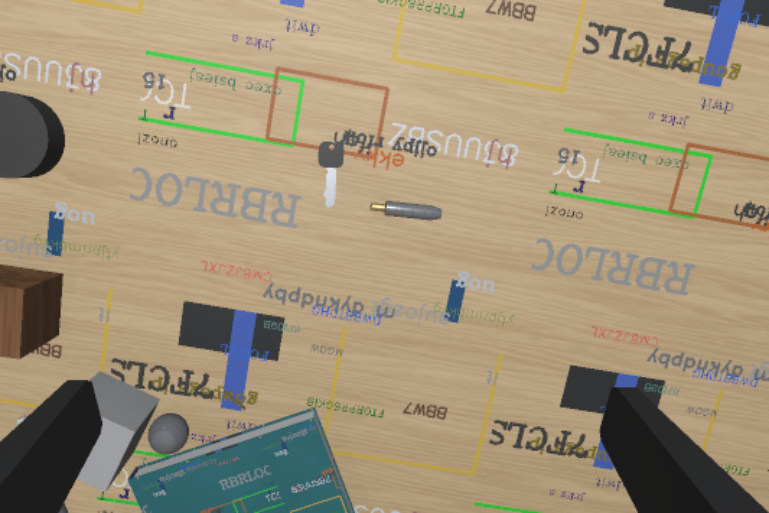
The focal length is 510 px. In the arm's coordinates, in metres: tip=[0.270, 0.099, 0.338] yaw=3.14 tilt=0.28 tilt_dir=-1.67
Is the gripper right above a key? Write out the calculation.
Key: at (331, 164)
Spot straight below the gripper: (340, 228)
Gap right in the picture ≈ -0.007 m
Gap up in the picture ≈ 0.047 m
Picture right, in the arm's axes = (cos(yaw), sin(yaw)) = (cos(3.14), sin(3.14)) = (-1.000, 0.002)
Picture up, in the arm's axes = (-sin(yaw), cos(yaw)) = (-0.002, -1.000)
Move = gap right × picture right + gap up × picture up = -0.007 × (-1.000, 0.002) + 0.047 × (-0.002, -1.000) = (0.007, -0.047) m
New position = tip + move = (0.270, 0.099) + (0.007, -0.047) = (0.277, 0.052) m
Distance to move = √(0.007² + (-0.047)²) = 0.048 m
Lined up (within 0.02 m)? 0.048 ≥ 0.02, so no
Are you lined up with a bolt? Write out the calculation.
Bolt: at (231, 398)
Spot straight below the gripper: (340, 228)
Gap right in the picture ≈ -0.084 m
Gap up in the picture ≈ -0.131 m
Picture right, in the arm's axes = (cos(yaw), sin(yaw)) = (cos(3.14), sin(3.14)) = (-1.000, 0.002)
Picture up, in the arm's axes = (-sin(yaw), cos(yaw)) = (-0.002, -1.000)
Move = gap right × picture right + gap up × picture up = -0.084 × (-1.000, 0.002) + (-0.131) × (-0.002, -1.000) = (0.084, 0.131) m
New position = tip + move = (0.270, 0.099) + (0.084, 0.131) = (0.354, 0.230) m
Distance to move = √(0.084² + 0.131²) = 0.156 m
Lined up (within 0.02 m)? 0.156 ≥ 0.02, so no
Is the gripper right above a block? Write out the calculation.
Block: at (117, 429)
Spot straight below the gripper: (340, 228)
Gap right in the picture ≈ -0.152 m
Gap up in the picture ≈ -0.131 m
Picture right, in the arm's axes = (cos(yaw), sin(yaw)) = (cos(3.14), sin(3.14)) = (-1.000, 0.002)
Picture up, in the arm's axes = (-sin(yaw), cos(yaw)) = (-0.002, -1.000)
Move = gap right × picture right + gap up × picture up = -0.152 × (-1.000, 0.002) + (-0.131) × (-0.002, -1.000) = (0.152, 0.131) m
New position = tip + move = (0.270, 0.099) + (0.152, 0.131) = (0.422, 0.230) m
Distance to move = √(0.152² + 0.131²) = 0.201 m
Lined up (within 0.02 m)? 0.201 ≥ 0.02, so no
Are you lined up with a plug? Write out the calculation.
Plug: at (407, 210)
Spot straight below the gripper: (340, 228)
Gap right in the picture ≈ 0.048 m
Gap up in the picture ≈ 0.015 m
Picture right, in the arm's axes = (cos(yaw), sin(yaw)) = (cos(3.14), sin(3.14)) = (-1.000, 0.002)
Picture up, in the arm's axes = (-sin(yaw), cos(yaw)) = (-0.002, -1.000)
Move = gap right × picture right + gap up × picture up = 0.048 × (-1.000, 0.002) + 0.015 × (-0.002, -1.000) = (-0.048, -0.015) m
New position = tip + move = (0.270, 0.099) + (-0.048, -0.015) = (0.222, 0.084) m
Distance to move = √((-0.048)² + (-0.015)²) = 0.050 m
Lined up (within 0.02 m)? 0.050 ≥ 0.02, so no
